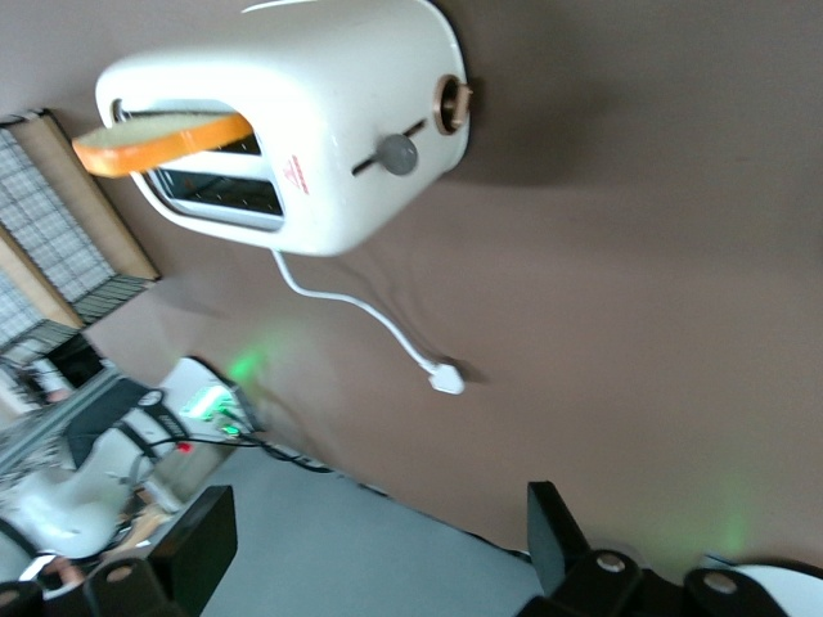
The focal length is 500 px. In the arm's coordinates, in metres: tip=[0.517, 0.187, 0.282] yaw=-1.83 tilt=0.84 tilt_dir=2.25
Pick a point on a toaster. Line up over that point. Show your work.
Toaster: pixel (350, 89)
Going straight down, the gripper lands at: (635, 130)
Error right in the picture ~ -0.128 m
Error up in the picture ~ 0.047 m
Picture right, in the arm's axes = (cos(yaw), sin(yaw)) = (cos(-1.83), sin(-1.83)) = (-0.256, -0.967)
Picture up, in the arm's axes = (-sin(yaw), cos(yaw)) = (0.967, -0.256)
Move = error right * picture right + error up * picture up = -0.128 * (-0.256, -0.967) + 0.047 * (0.967, -0.256) = (0.078, 0.112) m
Goal = tip + move = (0.517, 0.187) + (0.078, 0.112) = (0.595, 0.299) m
Distance to move = sqrt(0.078**2 + 0.112**2) = 0.136 m
Lined up before moving (within 0.02 m)? 0.136 >= 0.02, so no
